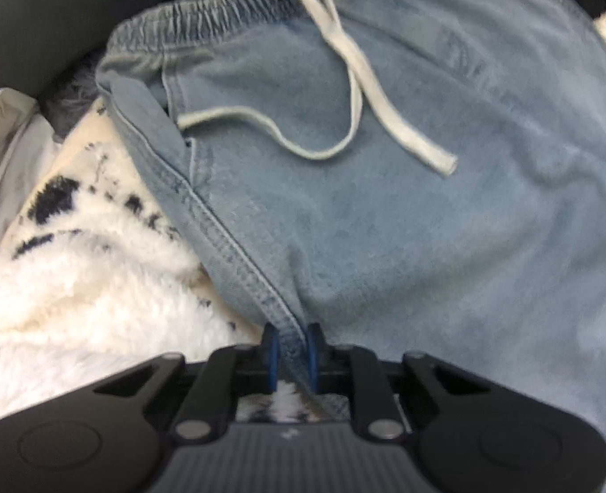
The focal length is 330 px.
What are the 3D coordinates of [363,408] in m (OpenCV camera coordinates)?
(0.014, 0.036, 0.065)

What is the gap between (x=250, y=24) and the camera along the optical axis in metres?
0.217

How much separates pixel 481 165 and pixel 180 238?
0.687 ft

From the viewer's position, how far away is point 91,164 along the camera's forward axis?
0.626 feet

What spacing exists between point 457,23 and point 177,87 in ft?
0.825

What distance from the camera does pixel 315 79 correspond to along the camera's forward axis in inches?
8.26

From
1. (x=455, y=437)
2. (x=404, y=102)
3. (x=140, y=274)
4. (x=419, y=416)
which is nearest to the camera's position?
(x=455, y=437)

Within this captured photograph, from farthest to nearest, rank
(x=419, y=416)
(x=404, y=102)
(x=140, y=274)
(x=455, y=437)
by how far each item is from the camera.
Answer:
(x=404, y=102) > (x=140, y=274) > (x=419, y=416) > (x=455, y=437)

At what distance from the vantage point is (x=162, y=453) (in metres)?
0.047

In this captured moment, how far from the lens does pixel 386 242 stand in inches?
7.32

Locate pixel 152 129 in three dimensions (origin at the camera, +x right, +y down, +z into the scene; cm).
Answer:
(-8.8, -6.8, 16.6)

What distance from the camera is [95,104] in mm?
209

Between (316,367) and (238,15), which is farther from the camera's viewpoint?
(238,15)

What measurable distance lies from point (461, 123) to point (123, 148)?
9.62 inches

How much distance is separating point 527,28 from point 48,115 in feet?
1.569

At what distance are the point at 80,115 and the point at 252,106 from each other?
6.89 inches

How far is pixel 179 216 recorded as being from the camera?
0.514 ft

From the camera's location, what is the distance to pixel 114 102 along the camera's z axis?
166mm

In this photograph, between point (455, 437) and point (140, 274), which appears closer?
point (455, 437)

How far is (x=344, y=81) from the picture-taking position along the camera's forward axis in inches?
8.26

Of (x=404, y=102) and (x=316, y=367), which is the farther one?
(x=404, y=102)

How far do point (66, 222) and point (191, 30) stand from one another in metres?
0.176

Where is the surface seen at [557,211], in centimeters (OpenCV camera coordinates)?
(19.5, -2.6, 18.8)
